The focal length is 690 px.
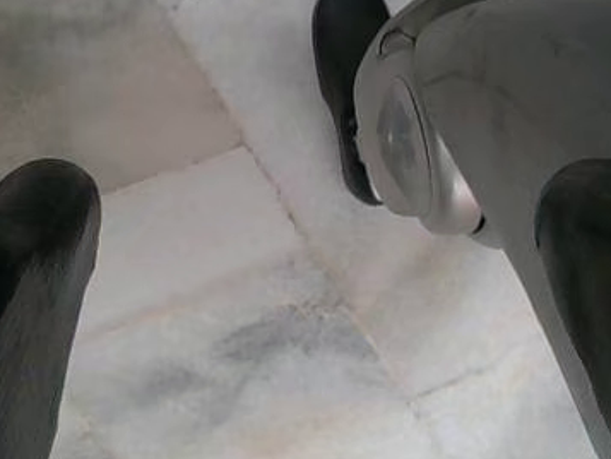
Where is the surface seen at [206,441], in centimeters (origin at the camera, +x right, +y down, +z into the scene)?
(-9.3, 19.9, 66.5)

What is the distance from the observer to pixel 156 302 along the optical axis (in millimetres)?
614

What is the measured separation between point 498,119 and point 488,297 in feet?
1.617

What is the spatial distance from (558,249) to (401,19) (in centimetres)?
20.9

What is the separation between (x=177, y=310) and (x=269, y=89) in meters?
0.214

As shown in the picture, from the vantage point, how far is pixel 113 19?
1.776ft

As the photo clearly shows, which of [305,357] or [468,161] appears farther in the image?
[305,357]

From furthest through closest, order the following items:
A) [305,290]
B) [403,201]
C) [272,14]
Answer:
[305,290] > [272,14] > [403,201]

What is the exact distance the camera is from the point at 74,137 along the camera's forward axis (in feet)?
1.863

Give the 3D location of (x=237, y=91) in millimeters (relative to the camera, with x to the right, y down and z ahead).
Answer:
(-56, -115, 565)

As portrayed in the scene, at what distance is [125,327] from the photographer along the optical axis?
0.619 meters

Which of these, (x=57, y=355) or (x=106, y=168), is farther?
(x=106, y=168)

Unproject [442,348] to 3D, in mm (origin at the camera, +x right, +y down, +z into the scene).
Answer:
(127, 109, 651)

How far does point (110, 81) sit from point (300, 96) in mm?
159

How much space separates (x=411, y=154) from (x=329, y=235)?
342 mm

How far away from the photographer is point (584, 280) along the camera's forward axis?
0.299ft

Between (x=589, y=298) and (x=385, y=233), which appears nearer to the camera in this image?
(x=589, y=298)

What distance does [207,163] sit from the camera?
58.1 cm

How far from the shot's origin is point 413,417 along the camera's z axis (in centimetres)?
67.1

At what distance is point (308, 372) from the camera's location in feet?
2.133

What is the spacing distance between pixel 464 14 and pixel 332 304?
0.440 meters

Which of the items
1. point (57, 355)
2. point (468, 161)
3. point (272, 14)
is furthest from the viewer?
point (272, 14)

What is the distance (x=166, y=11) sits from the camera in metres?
0.542
